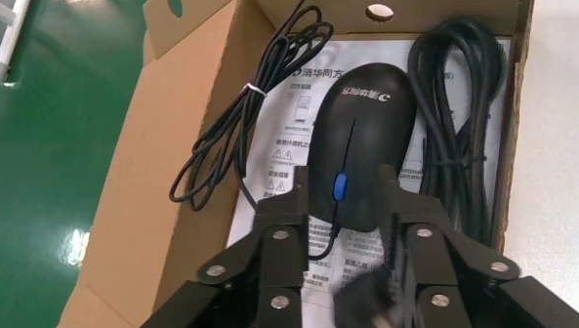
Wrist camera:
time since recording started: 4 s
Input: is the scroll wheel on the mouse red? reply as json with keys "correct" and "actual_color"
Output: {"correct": false, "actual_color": "blue"}
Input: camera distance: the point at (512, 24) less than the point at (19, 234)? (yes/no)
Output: yes
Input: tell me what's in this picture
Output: a gripper is reaching over an open cardboard box that holds a black computer mouse, bundled black cables and a printed sheet.
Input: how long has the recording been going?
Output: 4 seconds
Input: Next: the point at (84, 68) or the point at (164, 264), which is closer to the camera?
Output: the point at (164, 264)
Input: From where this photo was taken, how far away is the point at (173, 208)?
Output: roughly 0.299 m
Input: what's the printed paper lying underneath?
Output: the printed paper is under the black mouse and the bundled cables.
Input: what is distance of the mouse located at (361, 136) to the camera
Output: roughly 0.255 m
